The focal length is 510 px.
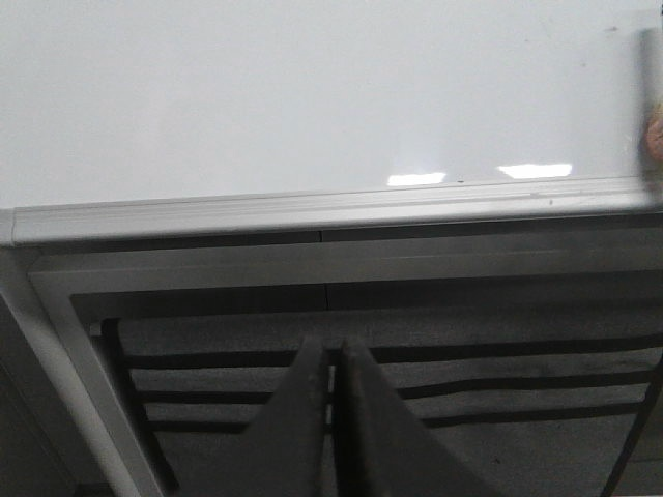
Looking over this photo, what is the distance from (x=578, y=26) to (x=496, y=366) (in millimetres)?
234

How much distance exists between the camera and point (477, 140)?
0.266 metres

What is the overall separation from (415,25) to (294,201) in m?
0.110

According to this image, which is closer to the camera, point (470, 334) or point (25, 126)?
point (25, 126)

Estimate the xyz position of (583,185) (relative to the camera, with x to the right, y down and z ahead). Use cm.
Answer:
(12.8, -2.1, 26.2)

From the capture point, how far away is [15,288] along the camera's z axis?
32.8 cm

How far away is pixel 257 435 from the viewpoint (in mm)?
74

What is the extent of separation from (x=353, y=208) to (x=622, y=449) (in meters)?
0.349

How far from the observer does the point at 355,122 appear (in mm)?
269

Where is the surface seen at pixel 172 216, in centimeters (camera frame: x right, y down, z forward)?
(-8.6, -0.6, 27.6)

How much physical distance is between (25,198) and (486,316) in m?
0.293

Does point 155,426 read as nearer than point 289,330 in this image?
No

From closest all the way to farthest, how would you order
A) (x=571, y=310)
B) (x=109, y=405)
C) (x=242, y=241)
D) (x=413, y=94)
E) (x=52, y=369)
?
(x=413, y=94)
(x=242, y=241)
(x=571, y=310)
(x=52, y=369)
(x=109, y=405)

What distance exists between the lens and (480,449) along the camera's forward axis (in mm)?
441

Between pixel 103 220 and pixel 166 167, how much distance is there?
45 mm

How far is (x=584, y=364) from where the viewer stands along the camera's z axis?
37.3cm

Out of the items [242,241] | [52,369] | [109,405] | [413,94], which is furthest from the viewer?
[109,405]

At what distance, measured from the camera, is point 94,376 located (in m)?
0.393

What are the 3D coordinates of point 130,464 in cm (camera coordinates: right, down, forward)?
(-18.3, 21.4, 46.6)

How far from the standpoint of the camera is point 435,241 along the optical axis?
0.286 metres

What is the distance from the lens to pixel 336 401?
101mm

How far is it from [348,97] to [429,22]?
0.183 ft
